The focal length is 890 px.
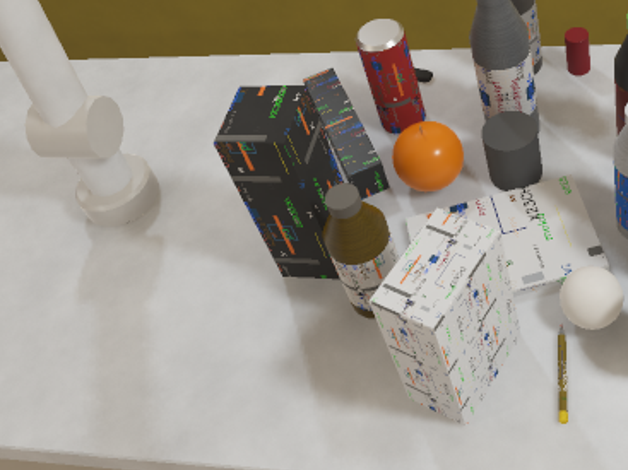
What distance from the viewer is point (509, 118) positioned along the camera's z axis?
899 mm

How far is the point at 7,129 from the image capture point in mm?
1224

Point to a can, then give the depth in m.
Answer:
(391, 74), 0.944 m

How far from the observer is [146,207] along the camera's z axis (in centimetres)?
104.9

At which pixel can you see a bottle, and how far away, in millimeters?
(500, 43), 851 millimeters

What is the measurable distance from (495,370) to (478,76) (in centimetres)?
30.7

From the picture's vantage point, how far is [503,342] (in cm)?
78.5

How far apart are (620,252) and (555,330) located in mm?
107

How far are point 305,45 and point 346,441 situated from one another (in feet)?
2.92

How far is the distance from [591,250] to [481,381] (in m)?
0.18

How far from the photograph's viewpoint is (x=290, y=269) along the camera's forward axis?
92.3 cm

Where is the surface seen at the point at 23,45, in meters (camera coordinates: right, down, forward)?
(-0.274, -0.182, 0.890)

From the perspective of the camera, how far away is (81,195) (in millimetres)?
1049

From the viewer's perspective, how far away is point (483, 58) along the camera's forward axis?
0.87 metres

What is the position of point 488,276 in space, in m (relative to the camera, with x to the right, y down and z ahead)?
(0.140, 0.033, 0.709)

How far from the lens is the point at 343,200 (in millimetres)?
775

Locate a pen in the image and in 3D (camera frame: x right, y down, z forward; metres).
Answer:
(562, 376), at (0.217, 0.125, 0.770)
